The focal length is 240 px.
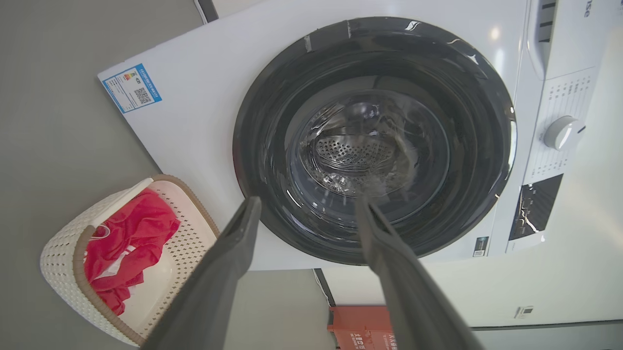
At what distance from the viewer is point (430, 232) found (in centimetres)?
48.0

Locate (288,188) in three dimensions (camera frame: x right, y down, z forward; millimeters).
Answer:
(-45, 47, 500)

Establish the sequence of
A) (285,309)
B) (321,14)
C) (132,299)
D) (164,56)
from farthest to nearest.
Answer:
(285,309) > (132,299) > (164,56) > (321,14)

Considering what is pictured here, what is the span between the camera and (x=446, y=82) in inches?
13.08

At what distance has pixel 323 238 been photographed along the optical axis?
0.532m

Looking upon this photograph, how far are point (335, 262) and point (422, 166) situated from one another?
29.8 cm

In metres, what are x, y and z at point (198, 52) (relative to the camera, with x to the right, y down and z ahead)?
(-0.182, -0.184, 0.384)

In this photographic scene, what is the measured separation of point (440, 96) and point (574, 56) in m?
0.205

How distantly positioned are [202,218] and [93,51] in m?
0.403

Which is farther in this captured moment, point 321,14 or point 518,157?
point 518,157

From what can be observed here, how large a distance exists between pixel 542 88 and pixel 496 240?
34.8cm

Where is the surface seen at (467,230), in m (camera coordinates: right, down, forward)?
(0.302, 0.124, 0.452)

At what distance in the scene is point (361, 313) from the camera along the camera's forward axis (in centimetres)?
127.6

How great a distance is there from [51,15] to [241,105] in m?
0.389

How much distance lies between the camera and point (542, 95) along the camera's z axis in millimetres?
362

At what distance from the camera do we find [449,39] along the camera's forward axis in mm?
319

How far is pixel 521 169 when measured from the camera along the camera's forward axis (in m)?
0.433

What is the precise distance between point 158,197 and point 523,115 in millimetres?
661

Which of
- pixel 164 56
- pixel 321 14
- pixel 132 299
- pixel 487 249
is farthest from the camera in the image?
pixel 487 249

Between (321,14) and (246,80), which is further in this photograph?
(246,80)

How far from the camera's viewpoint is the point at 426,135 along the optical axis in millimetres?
414

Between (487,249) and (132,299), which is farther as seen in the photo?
(487,249)

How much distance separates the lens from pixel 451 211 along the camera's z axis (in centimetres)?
45.1
